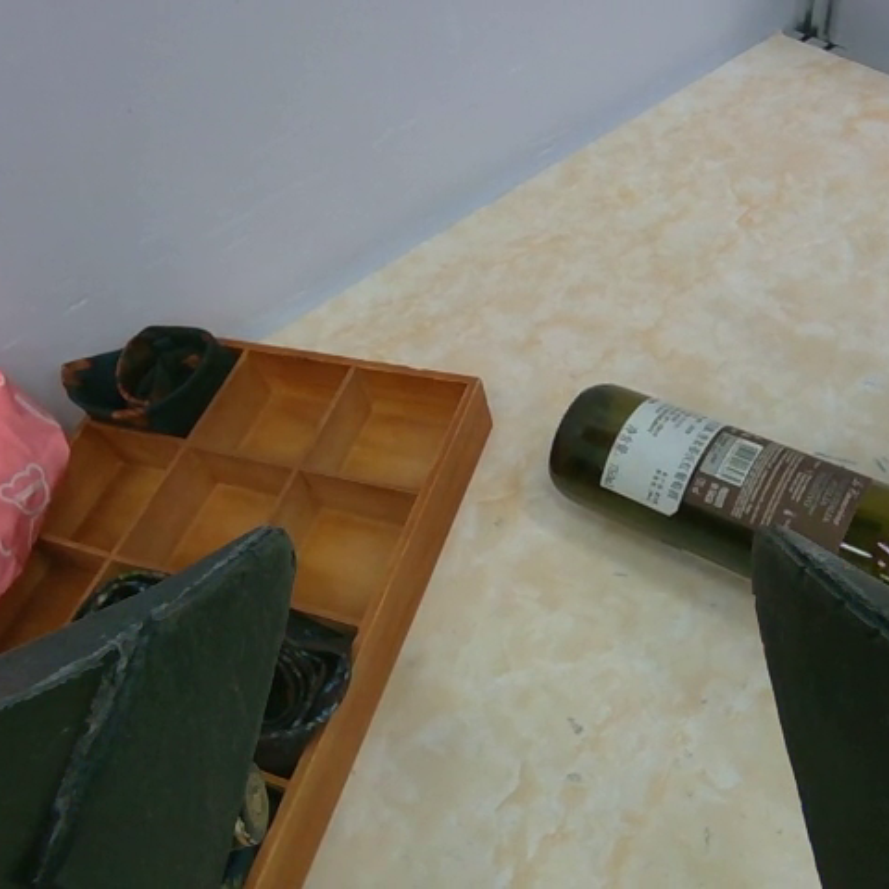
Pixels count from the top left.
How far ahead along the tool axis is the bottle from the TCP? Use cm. 17.7
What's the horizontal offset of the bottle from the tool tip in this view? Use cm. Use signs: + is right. 8.2
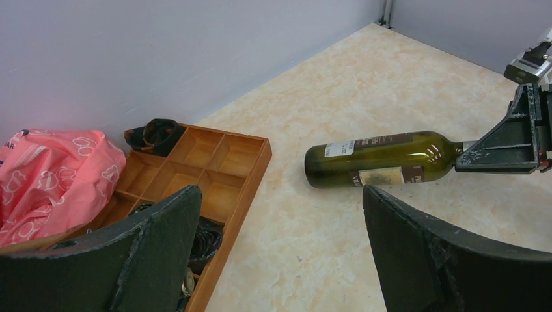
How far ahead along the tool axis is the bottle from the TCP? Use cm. 16.3
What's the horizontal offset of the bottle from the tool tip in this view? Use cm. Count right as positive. 17.7
